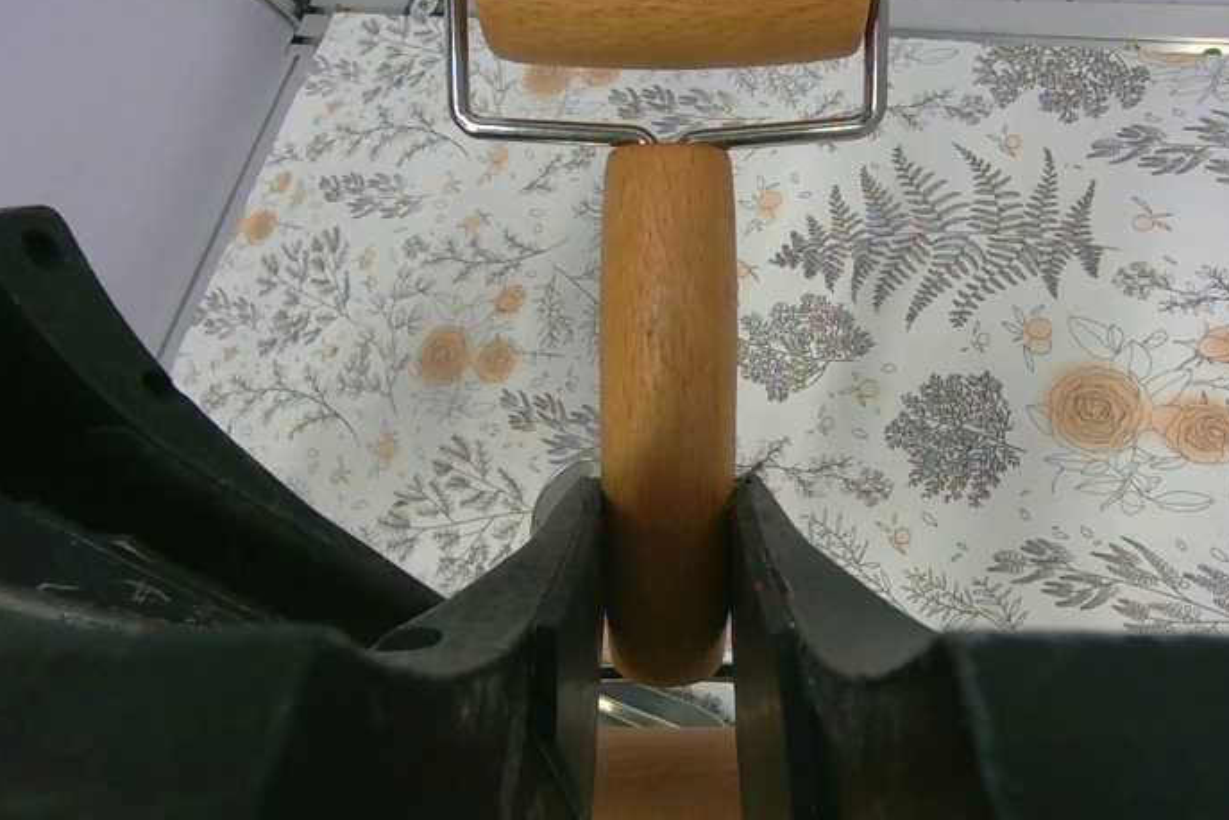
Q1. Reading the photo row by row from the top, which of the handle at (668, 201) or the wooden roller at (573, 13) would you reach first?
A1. the wooden roller

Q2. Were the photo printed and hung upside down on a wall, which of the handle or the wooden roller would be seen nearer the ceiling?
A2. the handle

